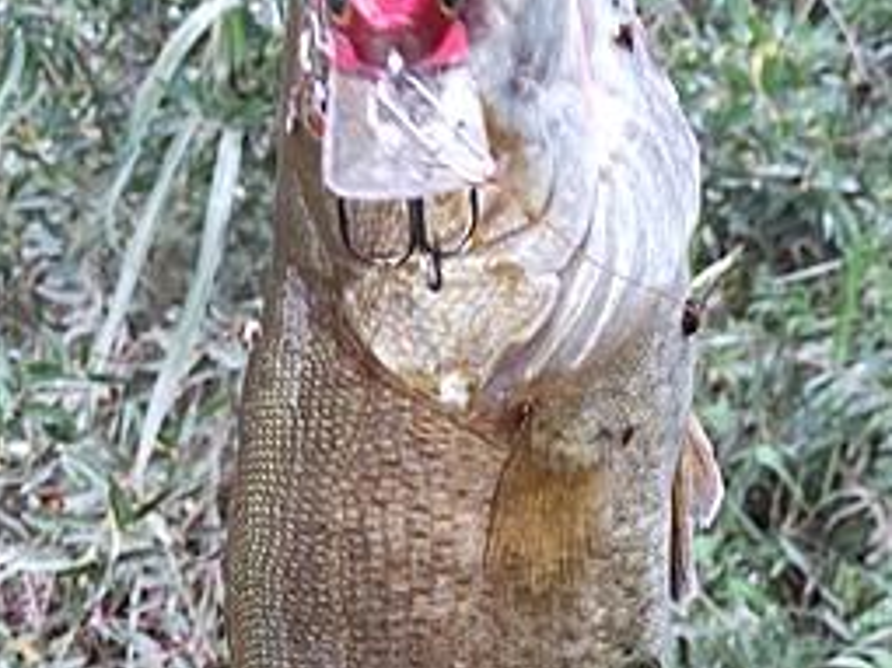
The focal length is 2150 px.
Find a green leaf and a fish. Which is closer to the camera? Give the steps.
Green leaf: at (194, 299), depth ≈ 69.0 cm
Fish: at (459, 526), depth ≈ 54.5 cm
Comparison: 54.5 < 69.0
Closer to the camera: fish
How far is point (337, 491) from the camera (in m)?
0.550
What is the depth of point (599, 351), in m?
0.524
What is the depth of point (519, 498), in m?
0.539
